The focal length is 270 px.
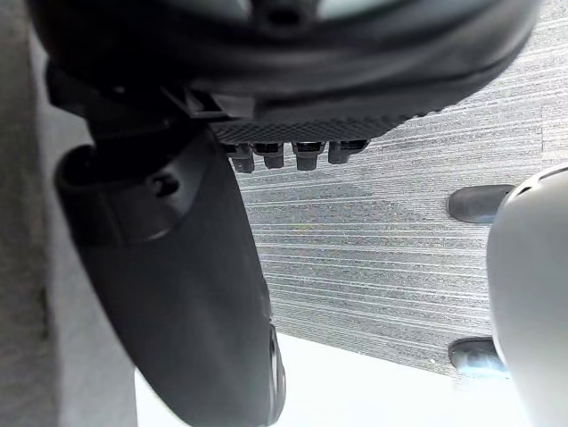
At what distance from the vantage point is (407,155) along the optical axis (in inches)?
22.59

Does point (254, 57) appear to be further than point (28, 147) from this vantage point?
No

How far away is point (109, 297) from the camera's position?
0.051 metres

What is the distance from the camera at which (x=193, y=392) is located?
6.2 cm

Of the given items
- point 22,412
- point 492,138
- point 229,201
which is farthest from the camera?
point 492,138

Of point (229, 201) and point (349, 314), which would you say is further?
point (349, 314)

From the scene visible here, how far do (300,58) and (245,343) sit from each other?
6.4cm

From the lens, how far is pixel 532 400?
14.9 centimetres

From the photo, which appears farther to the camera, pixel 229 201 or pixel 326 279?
pixel 326 279

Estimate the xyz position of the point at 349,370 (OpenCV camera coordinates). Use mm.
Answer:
(146, 353, 599)

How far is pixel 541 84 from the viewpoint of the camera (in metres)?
0.458

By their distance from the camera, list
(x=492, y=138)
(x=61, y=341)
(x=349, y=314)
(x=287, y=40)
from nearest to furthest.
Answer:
(x=287, y=40) < (x=61, y=341) < (x=492, y=138) < (x=349, y=314)

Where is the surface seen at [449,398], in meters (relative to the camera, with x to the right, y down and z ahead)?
(0.354, 0.396, 0.560)

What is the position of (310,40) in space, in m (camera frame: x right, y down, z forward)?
(0.004, -0.027, 0.043)

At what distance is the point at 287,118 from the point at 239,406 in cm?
7.3

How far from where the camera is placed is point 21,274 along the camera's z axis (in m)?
0.098

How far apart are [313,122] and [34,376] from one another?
0.146 m

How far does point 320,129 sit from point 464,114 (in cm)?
58.7

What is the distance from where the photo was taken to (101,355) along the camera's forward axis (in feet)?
0.402

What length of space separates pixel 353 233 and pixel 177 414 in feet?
2.023

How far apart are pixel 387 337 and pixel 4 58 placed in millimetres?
717

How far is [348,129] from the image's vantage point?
69mm

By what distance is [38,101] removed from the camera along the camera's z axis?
0.098m
